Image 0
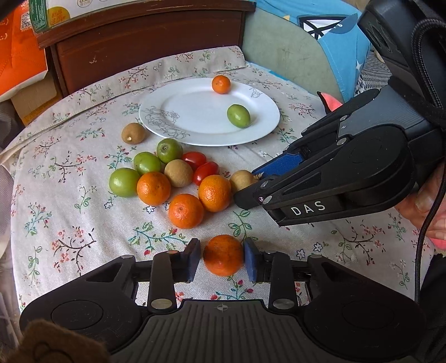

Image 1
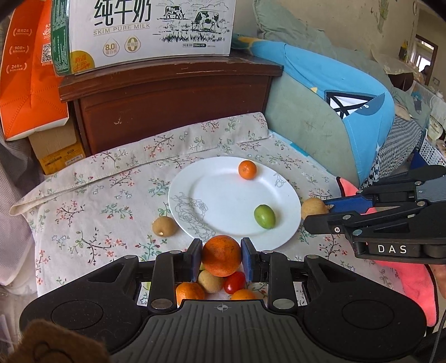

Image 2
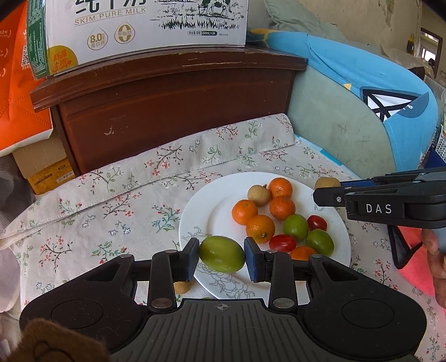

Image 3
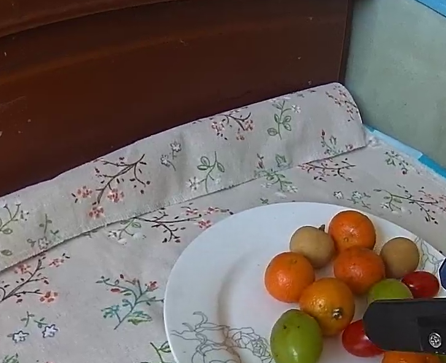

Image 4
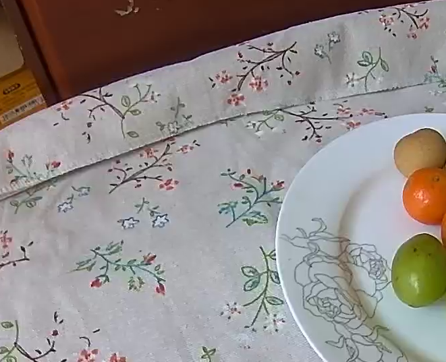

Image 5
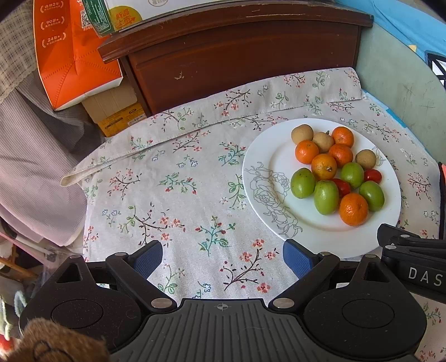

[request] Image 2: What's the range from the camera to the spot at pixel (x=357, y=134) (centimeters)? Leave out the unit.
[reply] 33.2
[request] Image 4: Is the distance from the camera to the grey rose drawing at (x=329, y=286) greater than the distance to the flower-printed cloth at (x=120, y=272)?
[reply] no
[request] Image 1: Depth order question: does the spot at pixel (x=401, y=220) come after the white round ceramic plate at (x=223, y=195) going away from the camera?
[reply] no
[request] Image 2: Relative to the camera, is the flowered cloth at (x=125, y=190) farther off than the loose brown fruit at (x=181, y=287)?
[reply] yes
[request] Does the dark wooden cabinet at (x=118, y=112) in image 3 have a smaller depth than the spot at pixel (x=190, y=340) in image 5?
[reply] no
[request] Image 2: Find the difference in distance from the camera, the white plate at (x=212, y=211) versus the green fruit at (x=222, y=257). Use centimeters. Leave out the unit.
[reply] 11.2
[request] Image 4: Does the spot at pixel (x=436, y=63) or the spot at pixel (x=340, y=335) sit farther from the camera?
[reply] spot at pixel (x=436, y=63)
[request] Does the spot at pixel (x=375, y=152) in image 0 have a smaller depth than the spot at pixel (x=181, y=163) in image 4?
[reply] yes
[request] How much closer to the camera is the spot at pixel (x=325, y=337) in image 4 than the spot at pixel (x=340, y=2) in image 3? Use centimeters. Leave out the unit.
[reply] 24.9
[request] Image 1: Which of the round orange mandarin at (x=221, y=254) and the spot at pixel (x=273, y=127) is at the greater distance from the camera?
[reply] spot at pixel (x=273, y=127)
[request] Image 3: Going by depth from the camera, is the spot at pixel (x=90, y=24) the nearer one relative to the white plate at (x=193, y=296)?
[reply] no
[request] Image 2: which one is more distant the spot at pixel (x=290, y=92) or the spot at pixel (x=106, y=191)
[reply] spot at pixel (x=290, y=92)
